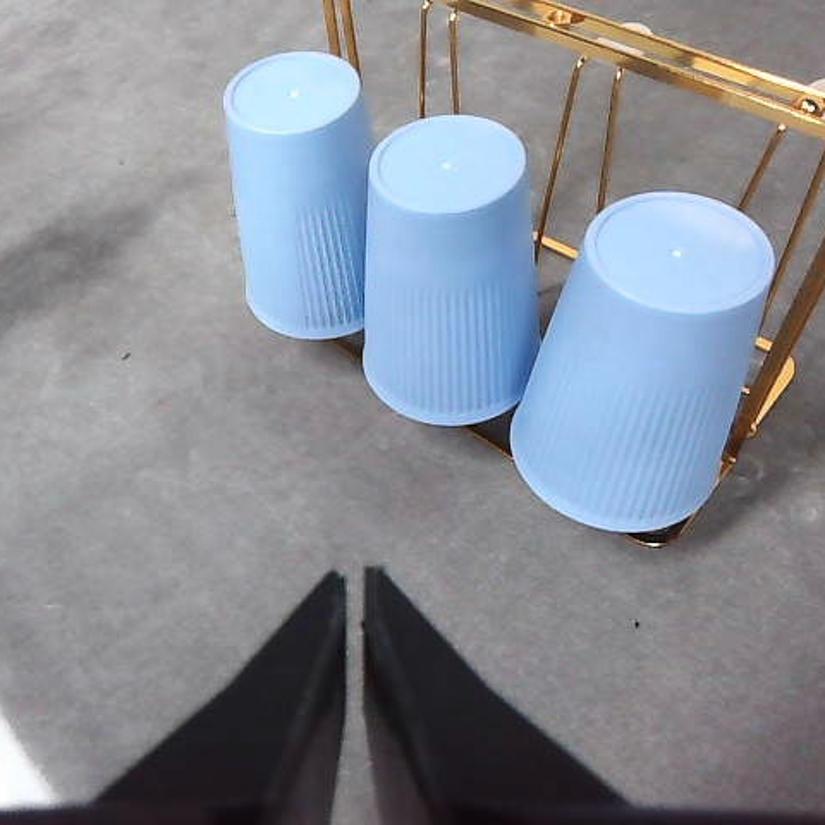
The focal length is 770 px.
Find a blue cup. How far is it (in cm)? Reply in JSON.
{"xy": [296, 116], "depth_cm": 30.5}
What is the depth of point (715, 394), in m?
0.256
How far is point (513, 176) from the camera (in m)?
0.269
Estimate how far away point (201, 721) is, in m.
0.080
